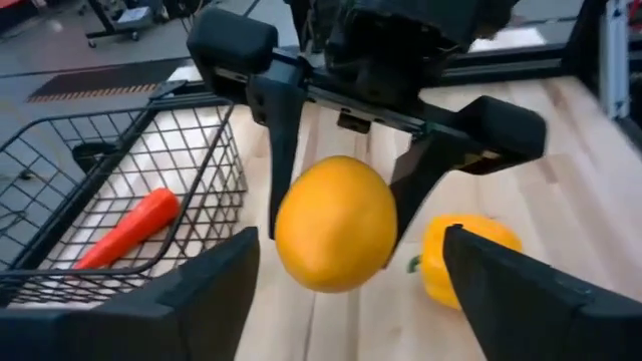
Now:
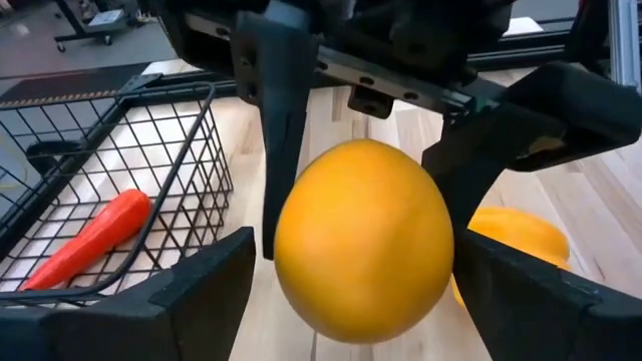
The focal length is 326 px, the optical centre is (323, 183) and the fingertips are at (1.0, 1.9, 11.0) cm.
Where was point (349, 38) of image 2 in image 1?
[331, 81]
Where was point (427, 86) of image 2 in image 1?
[391, 114]
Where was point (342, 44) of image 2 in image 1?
[326, 84]
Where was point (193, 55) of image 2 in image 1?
[218, 90]
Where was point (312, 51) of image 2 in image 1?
[300, 98]
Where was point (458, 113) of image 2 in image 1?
[416, 133]
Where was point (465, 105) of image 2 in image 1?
[420, 127]
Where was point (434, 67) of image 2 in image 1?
[391, 103]
